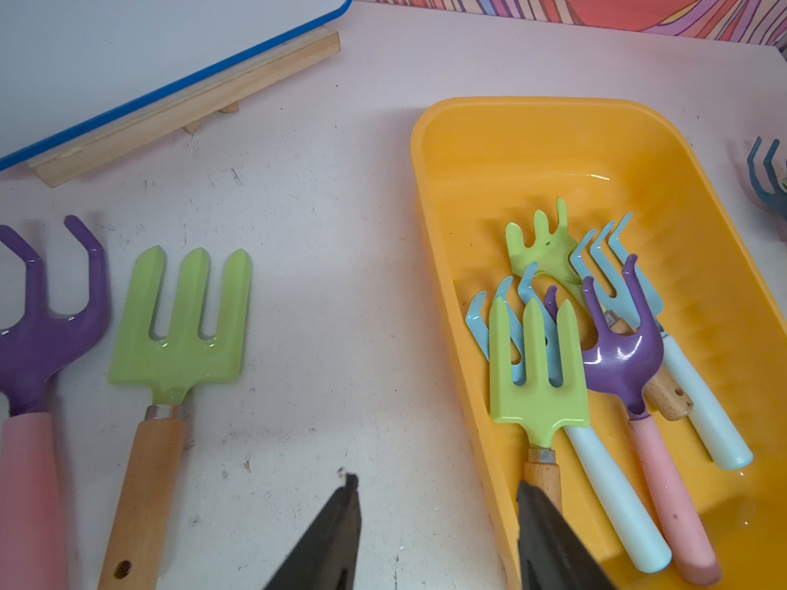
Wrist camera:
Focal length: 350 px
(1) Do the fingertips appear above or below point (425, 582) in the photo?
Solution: above
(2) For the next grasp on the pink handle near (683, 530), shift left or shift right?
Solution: right
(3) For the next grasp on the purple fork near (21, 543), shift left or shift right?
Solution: left
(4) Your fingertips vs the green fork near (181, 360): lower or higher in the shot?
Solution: lower
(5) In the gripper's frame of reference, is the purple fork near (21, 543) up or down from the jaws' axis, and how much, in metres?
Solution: 0.077 m down
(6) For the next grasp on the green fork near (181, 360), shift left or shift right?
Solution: left
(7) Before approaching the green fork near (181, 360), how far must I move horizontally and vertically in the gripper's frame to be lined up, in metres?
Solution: 0.156 m left, then 0.035 m down
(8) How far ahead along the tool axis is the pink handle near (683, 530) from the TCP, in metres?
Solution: 0.082 m
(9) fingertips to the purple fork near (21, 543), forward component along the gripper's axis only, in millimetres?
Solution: 37 mm
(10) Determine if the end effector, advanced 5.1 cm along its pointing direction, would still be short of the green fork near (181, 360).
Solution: yes
